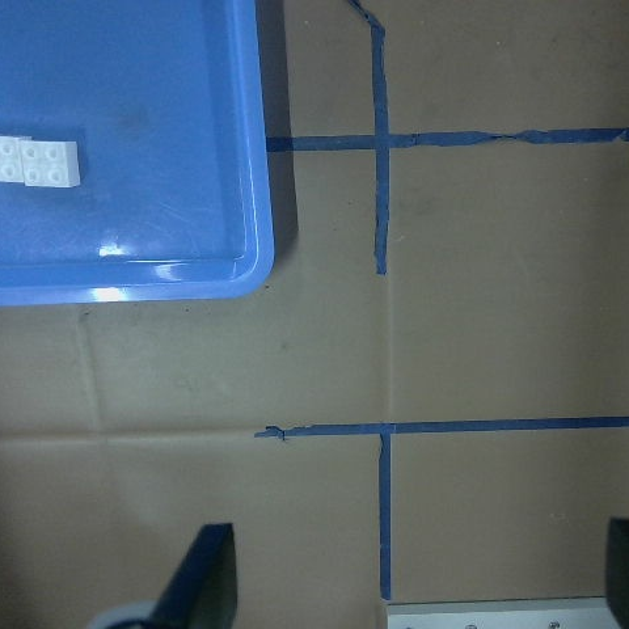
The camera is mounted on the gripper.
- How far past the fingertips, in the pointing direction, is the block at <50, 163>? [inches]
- Roughly 11.5 inches
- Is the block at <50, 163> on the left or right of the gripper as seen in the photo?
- Left
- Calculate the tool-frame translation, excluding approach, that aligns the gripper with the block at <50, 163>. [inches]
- 9.6 inches left, 5.3 inches up
